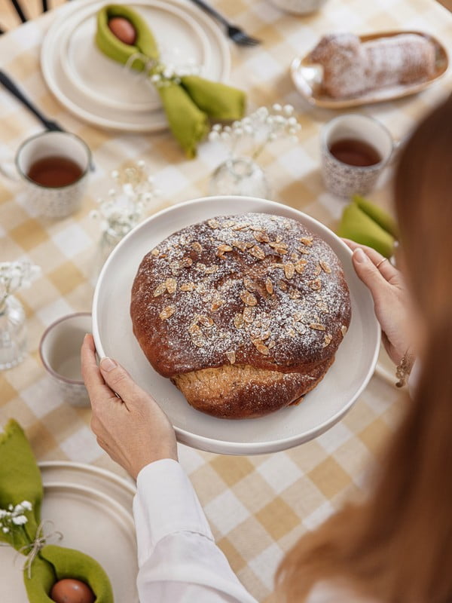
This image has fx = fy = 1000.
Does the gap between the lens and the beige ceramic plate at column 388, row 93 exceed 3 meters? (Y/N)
N
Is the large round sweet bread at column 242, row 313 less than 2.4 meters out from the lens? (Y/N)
Y
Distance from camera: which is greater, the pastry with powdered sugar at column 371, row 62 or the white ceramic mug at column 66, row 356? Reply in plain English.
The pastry with powdered sugar.
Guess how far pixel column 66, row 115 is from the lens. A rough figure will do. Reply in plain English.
1.4 meters or so.
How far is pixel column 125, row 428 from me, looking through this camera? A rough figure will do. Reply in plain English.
Estimated at 1.0 meters.
